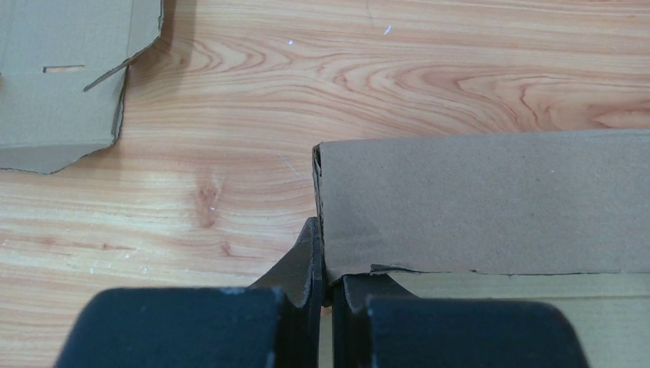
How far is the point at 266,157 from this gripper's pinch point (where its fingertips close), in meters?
0.077

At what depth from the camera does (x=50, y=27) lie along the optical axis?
22.9 centimetres

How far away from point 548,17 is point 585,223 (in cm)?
18.4

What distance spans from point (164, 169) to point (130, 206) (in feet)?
0.101

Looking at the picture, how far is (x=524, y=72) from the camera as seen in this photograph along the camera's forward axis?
206mm

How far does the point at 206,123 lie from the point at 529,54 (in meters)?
0.210

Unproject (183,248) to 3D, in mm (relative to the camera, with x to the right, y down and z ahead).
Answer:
(-88, 37, 198)

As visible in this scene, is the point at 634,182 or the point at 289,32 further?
the point at 289,32

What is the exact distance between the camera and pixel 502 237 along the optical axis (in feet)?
0.295

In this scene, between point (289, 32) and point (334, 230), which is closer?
point (334, 230)

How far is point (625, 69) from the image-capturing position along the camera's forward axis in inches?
7.97

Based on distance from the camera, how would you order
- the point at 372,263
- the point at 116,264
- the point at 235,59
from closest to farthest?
the point at 372,263
the point at 116,264
the point at 235,59

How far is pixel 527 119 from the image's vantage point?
0.200m

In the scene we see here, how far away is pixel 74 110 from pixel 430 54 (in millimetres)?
236

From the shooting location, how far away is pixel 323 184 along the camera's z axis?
0.103 meters

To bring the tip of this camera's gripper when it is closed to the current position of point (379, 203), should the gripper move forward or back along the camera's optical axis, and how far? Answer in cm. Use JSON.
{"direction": "back", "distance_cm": 5.0}

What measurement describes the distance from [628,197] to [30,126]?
31.3 cm

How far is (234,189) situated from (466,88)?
6.18 inches

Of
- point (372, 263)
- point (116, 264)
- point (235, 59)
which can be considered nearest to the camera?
point (372, 263)

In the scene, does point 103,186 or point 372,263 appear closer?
point 372,263

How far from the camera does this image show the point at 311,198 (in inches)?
7.84

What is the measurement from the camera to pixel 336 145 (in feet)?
0.357

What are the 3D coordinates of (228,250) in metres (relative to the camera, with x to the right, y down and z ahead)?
(-0.061, 0.038, 0.196)

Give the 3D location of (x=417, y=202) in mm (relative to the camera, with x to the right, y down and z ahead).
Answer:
(26, 4, 98)

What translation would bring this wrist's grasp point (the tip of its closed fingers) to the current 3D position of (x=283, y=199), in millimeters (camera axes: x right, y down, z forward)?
(-27, -10, 51)

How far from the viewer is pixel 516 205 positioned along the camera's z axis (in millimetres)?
95

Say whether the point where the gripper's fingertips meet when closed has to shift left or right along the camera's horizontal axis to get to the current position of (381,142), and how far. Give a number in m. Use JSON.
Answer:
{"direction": "right", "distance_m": 0.018}
